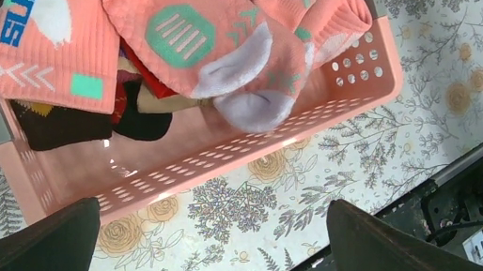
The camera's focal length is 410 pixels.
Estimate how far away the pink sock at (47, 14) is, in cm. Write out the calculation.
Actual span ~ 7.1 cm
Endpoints: (0, 10), (108, 21)
Apparent span = sqrt((108 - 0)**2 + (21 - 10)**2) = 109 px
Distance = focal length * actual span / apparent span = 410 * 7.1 / 109 = 26.7 cm
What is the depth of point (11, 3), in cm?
23.0
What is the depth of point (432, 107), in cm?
45.4
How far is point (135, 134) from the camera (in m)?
0.31
